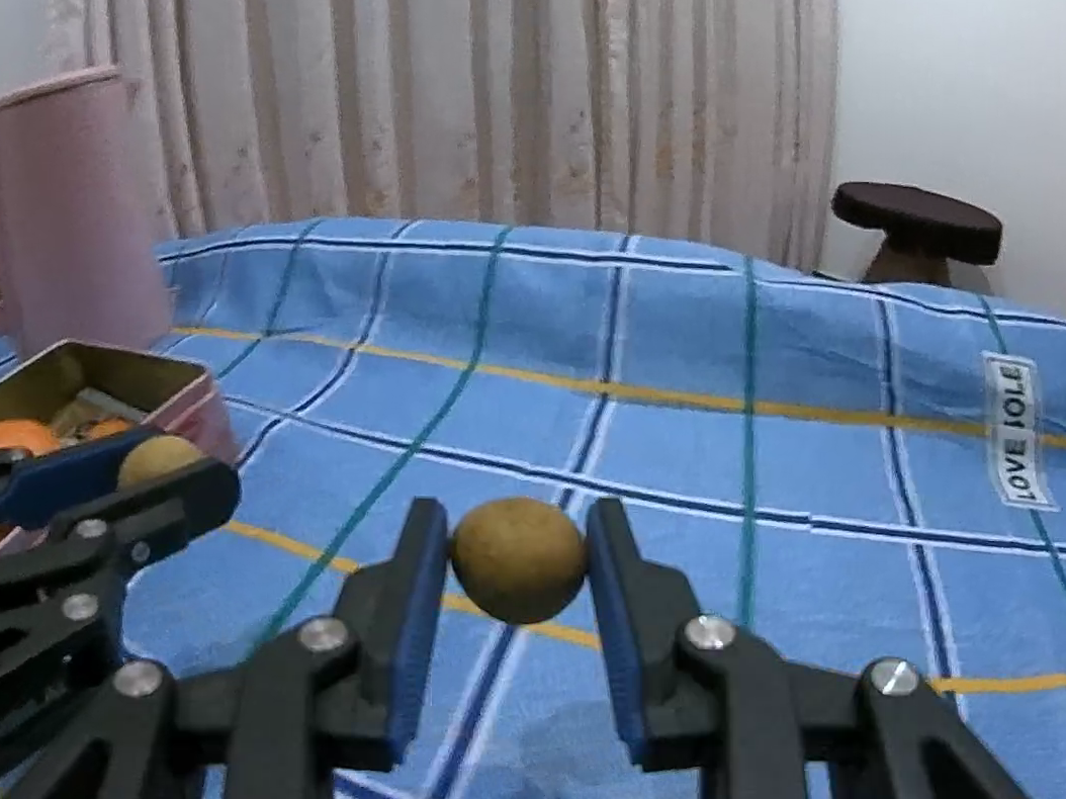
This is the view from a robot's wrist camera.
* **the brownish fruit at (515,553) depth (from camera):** 11.1 cm
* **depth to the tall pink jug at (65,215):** 33.3 cm
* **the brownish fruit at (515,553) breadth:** 2.5 cm
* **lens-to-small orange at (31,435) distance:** 18.5 cm
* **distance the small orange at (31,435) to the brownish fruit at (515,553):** 19.9 cm
